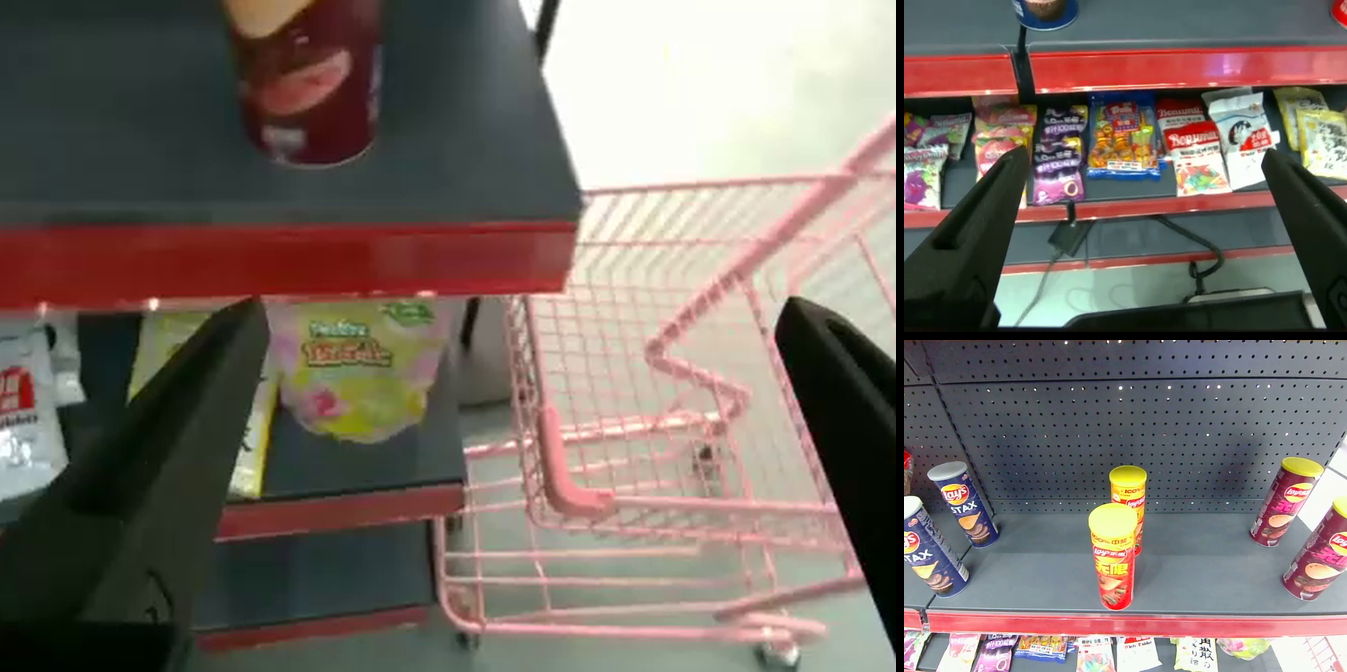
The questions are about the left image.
(1) The shelf seen at 66,101 — depth?
Solution: About 318 millimeters.
(2) Pixel 235,640 — depth?
Solution: About 992 millimeters.
(3) Pixel 709,37 — depth?
Solution: About 1947 millimeters.
(4) Pixel 404,83 — depth?
Solution: About 344 millimeters.
(5) Pixel 307,561 — depth?
Solution: About 1013 millimeters.
(6) Pixel 146,214 — depth?
Solution: About 287 millimeters.
(7) Please give distance of pixel 307,561 from the shelf seen at 66,101.
Solution: About 834 millimeters.
